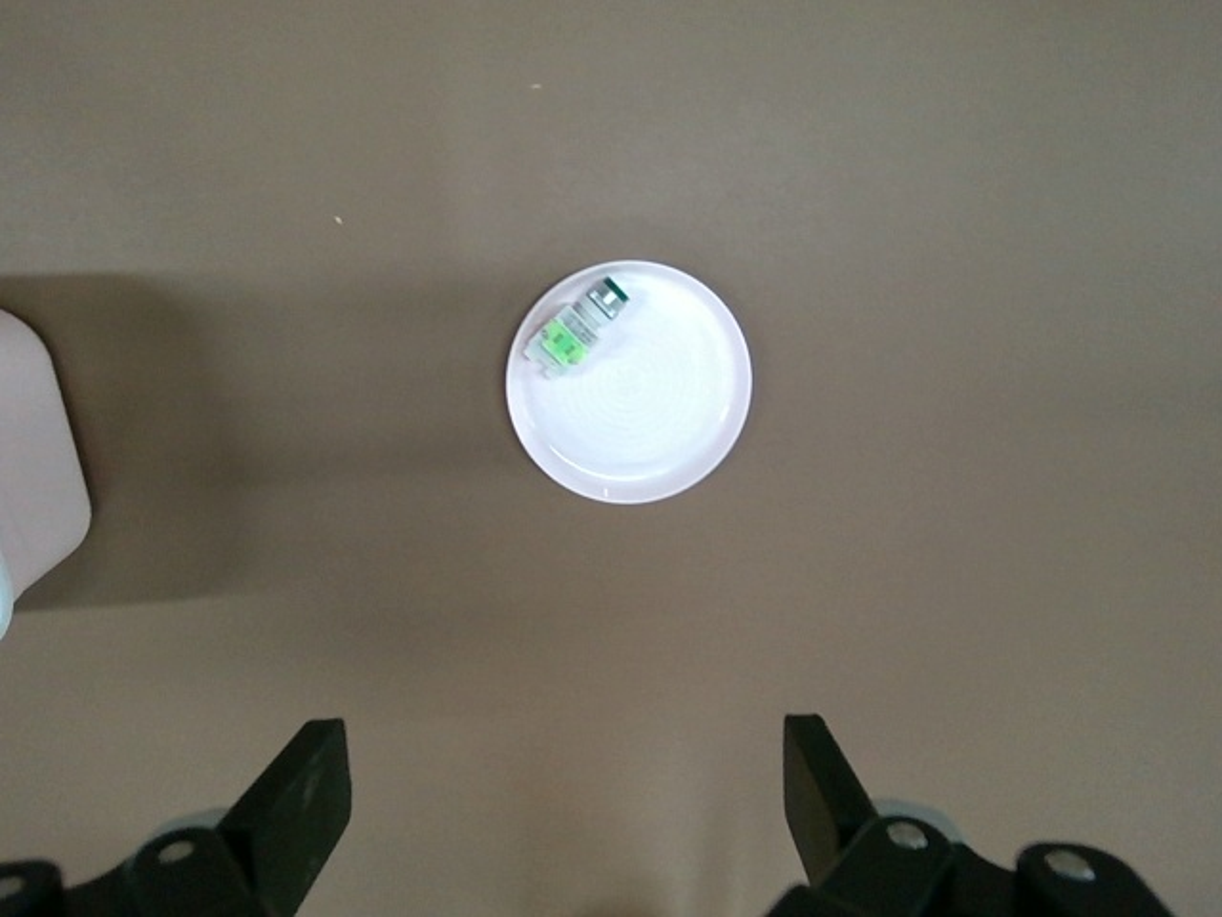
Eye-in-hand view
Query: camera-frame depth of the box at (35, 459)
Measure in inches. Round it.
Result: Approximately 20 in.
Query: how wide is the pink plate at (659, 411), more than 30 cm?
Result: No.
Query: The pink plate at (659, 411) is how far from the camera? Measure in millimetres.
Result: Approximately 577 mm.
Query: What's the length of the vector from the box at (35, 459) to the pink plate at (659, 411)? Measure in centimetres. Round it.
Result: Approximately 44 cm.
